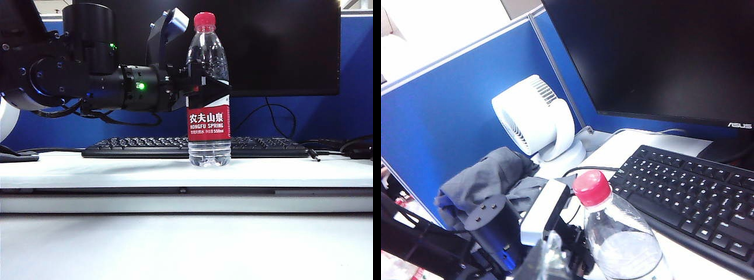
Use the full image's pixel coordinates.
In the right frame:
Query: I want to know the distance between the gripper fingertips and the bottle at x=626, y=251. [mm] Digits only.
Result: 175
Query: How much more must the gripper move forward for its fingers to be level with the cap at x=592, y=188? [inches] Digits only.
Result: 5
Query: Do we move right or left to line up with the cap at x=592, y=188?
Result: right
